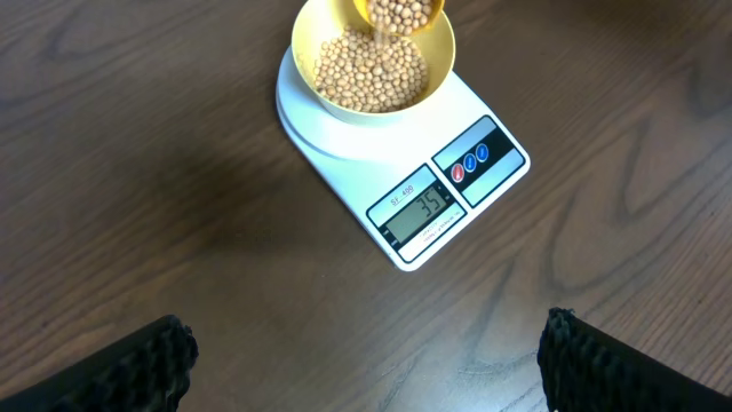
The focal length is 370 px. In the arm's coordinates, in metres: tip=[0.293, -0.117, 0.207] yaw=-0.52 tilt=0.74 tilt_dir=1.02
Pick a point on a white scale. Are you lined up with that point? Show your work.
White scale: pixel (418, 172)
Going straight down, the gripper lands at: (360, 322)
Error right in the image ≈ 0.047 m
Error up in the image ≈ 0.120 m
Image right, in the arm's axes = (cos(yaw), sin(yaw)) = (cos(-0.52), sin(-0.52)) = (0.868, -0.497)
Image up, in the arm's axes = (-sin(yaw), cos(yaw)) = (0.497, 0.868)
Move = error right × image right + error up × image up = 0.047 × (0.868, -0.497) + 0.120 × (0.497, 0.868) = (0.100, 0.081) m
Target = tip + move = (0.293, -0.117) + (0.100, 0.081) = (0.393, -0.036) m
Distance to move = √(0.100² + 0.081²) = 0.129 m
Lined up (within 0.02 m)? 0.129 ≥ 0.02, so no
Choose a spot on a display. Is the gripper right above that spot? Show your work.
Display: pixel (428, 204)
Going straight down, the gripper lands at: (360, 322)
Error right in the image ≈ 0.056 m
Error up in the image ≈ 0.094 m
Image right, in the arm's axes = (cos(yaw), sin(yaw)) = (cos(-0.52), sin(-0.52)) = (0.868, -0.497)
Image up, in the arm's axes = (-sin(yaw), cos(yaw)) = (0.497, 0.868)
Move = error right × image right + error up × image up = 0.056 × (0.868, -0.497) + 0.094 × (0.497, 0.868) = (0.095, 0.054) m
Target = tip + move = (0.293, -0.117) + (0.095, 0.054) = (0.388, -0.063) m
Distance to move = √(0.095² + 0.054²) = 0.109 m
Lined up (within 0.02 m)? 0.109 ≥ 0.02, so no
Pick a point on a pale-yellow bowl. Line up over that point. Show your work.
Pale-yellow bowl: pixel (436, 41)
Going straight down, the gripper lands at: (360, 322)
Error right in the image ≈ 0.057 m
Error up in the image ≈ 0.211 m
Image right, in the arm's axes = (cos(yaw), sin(yaw)) = (cos(-0.52), sin(-0.52)) = (0.868, -0.497)
Image up, in the arm's axes = (-sin(yaw), cos(yaw)) = (0.497, 0.868)
Move = error right × image right + error up × image up = 0.057 × (0.868, -0.497) + 0.211 × (0.497, 0.868) = (0.154, 0.155) m
Target = tip + move = (0.293, -0.117) + (0.154, 0.155) = (0.447, 0.038) m
Distance to move = √(0.154² + 0.155²) = 0.218 m
Already lined up (within 0.02 m)? 0.218 ≥ 0.02, so no
